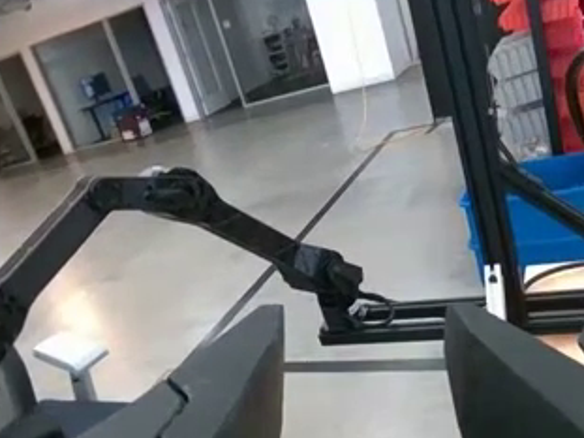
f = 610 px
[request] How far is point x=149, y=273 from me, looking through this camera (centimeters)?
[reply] I'd estimate 390.1 cm.
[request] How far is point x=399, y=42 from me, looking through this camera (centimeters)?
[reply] I'd estimate 602.4 cm.
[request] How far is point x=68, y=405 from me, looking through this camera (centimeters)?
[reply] I'd estimate 156.1 cm.
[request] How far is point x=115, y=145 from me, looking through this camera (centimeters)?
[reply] I'd estimate 630.1 cm.
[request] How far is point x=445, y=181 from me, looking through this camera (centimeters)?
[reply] I'd estimate 380.0 cm.
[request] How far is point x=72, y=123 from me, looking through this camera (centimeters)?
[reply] I'd estimate 612.8 cm.
